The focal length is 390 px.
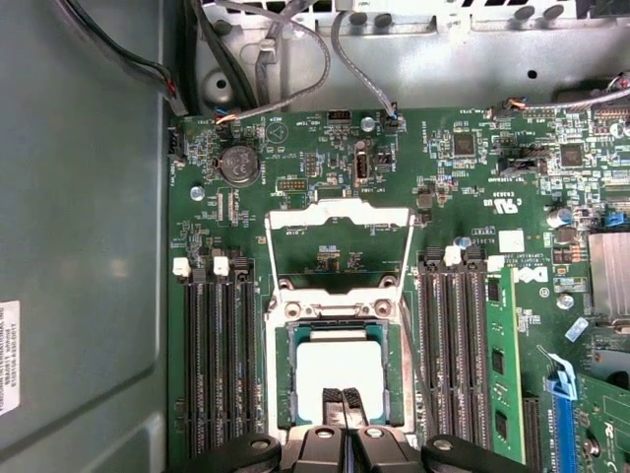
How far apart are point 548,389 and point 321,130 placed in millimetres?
182

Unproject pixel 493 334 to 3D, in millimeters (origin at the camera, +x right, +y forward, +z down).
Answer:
(88, 191, 46)

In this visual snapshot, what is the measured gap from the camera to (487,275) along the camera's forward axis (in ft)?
0.640

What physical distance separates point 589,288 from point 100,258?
236mm

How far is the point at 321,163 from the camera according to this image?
213 mm

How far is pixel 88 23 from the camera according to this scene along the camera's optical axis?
0.133 meters

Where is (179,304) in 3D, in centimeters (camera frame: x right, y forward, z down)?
(-7.2, 20.7, 3.4)

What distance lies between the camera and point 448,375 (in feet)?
0.649

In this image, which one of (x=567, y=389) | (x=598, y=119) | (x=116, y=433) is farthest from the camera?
(x=598, y=119)

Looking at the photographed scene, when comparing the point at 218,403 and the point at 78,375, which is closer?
the point at 78,375

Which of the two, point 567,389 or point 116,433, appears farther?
point 567,389

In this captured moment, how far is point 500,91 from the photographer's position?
22.9 centimetres

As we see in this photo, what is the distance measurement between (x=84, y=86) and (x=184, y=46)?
0.349 ft

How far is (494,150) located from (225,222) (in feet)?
0.498

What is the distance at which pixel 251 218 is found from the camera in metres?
0.212

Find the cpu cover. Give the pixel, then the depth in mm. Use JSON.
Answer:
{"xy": [340, 209], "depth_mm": 155}

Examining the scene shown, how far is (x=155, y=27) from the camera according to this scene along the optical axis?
206 millimetres

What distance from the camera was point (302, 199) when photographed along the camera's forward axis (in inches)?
8.33
